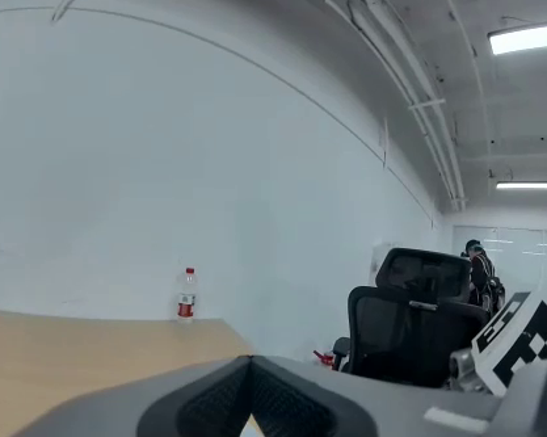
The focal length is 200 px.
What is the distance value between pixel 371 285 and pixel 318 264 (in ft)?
2.612

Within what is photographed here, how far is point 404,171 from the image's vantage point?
2.390 m

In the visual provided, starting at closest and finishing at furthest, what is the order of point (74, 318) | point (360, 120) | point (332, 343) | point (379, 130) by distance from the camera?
point (74, 318), point (332, 343), point (360, 120), point (379, 130)

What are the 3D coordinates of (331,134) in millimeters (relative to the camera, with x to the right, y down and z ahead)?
(410, -603, 1395)

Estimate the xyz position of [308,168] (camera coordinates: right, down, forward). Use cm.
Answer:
(21.3, -30.3, 120.9)

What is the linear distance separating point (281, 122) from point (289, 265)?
2.618 feet

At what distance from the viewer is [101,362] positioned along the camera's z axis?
293 millimetres

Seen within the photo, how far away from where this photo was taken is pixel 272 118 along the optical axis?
1066mm

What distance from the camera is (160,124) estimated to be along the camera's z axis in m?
0.706

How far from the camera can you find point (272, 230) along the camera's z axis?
1003mm

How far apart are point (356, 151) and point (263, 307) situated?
55.65 inches

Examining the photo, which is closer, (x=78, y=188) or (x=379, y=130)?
(x=78, y=188)

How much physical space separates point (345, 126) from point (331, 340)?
165.1 centimetres

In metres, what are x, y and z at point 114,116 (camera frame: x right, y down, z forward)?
(-0.574, -0.418, 0.595)

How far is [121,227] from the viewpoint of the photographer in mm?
592

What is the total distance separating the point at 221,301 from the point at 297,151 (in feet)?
2.994

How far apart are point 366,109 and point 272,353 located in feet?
7.398

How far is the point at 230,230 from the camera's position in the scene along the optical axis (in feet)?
2.822

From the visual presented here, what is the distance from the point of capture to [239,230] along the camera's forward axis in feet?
2.920

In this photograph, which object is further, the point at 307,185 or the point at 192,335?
the point at 307,185

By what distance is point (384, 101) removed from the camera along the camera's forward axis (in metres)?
2.238

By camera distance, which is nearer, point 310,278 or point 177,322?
point 177,322

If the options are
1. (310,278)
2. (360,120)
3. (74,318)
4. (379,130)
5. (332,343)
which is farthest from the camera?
(379,130)
